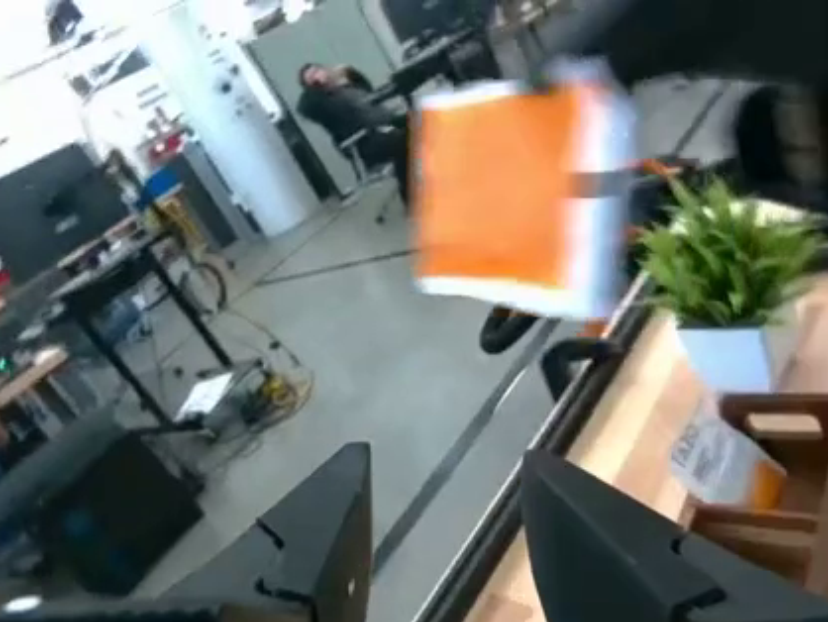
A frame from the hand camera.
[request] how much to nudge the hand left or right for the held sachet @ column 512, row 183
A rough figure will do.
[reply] right 1 inch
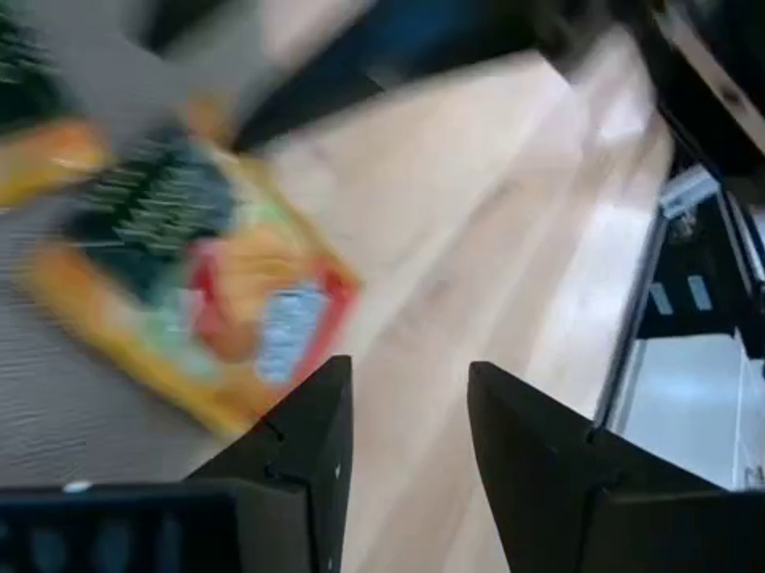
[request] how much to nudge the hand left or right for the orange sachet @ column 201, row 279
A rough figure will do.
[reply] left 2 inches
